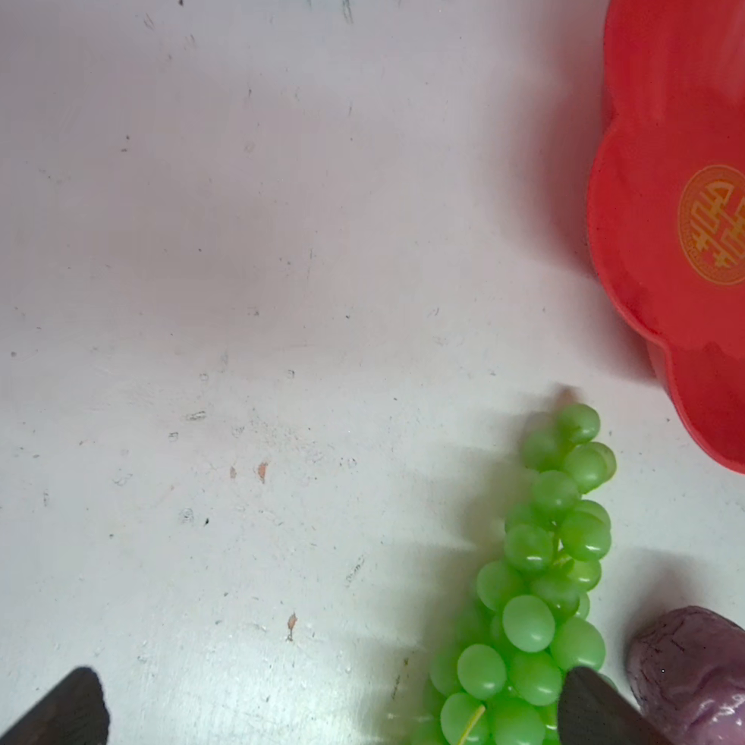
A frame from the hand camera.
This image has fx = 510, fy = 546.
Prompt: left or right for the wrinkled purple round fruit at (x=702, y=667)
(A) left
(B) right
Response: (B) right

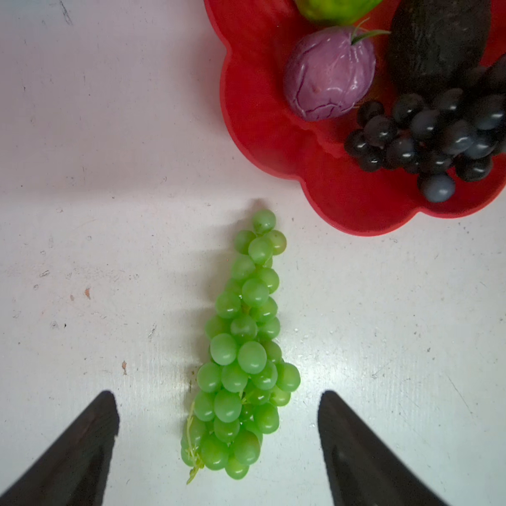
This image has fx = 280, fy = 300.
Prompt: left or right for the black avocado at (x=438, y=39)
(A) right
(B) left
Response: (A) right

